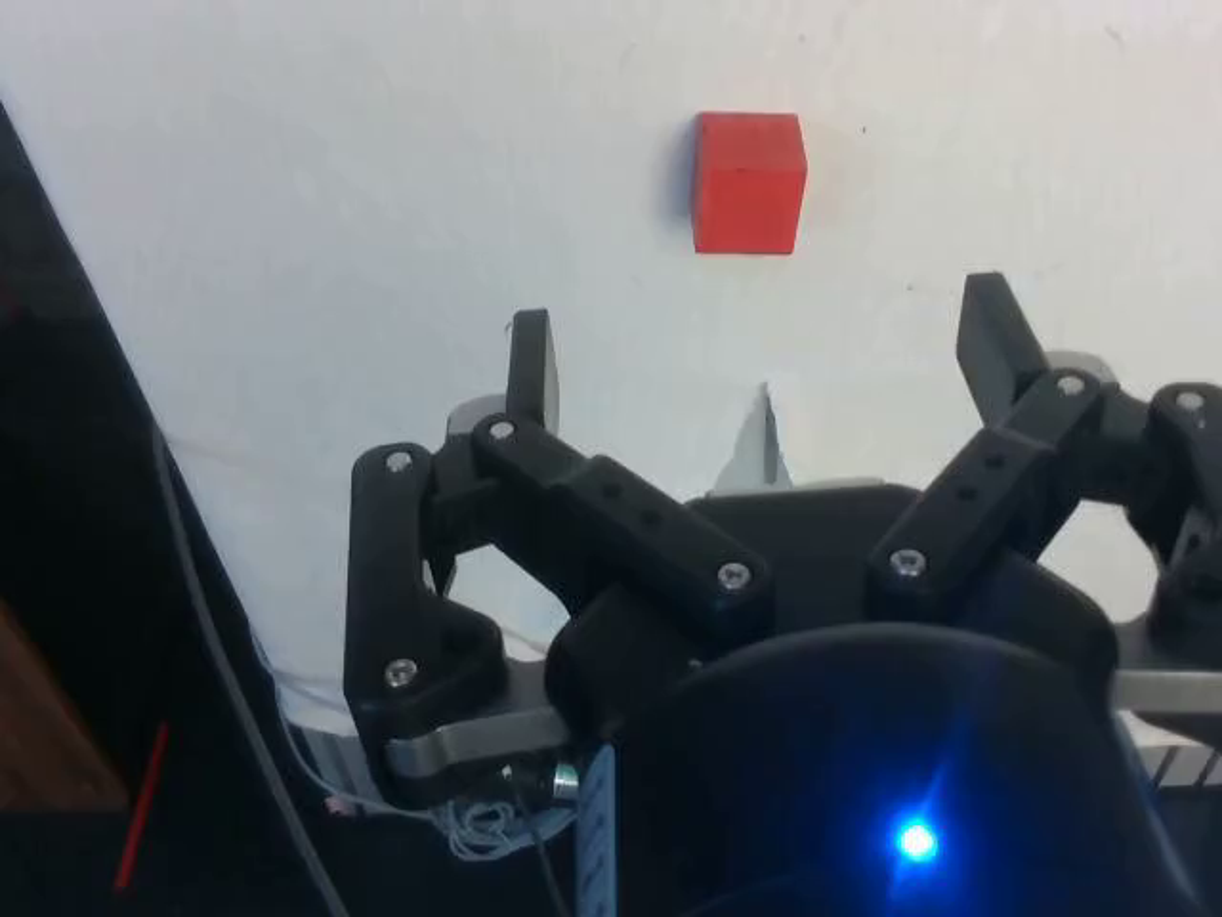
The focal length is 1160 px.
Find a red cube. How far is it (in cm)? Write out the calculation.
Position in the image: (749, 182)
Edges: (747, 252), (751, 113)
Size in pixels = sqrt((751 - 747)**2 + (252 - 113)**2) = 139 px
True size ~ 6.7 cm
Depth = focal length * true size / size in pixels = 1160 * 6.7 / 139 = 55.9 cm
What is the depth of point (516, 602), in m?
0.849
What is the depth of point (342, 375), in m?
0.694
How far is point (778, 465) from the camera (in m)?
0.740
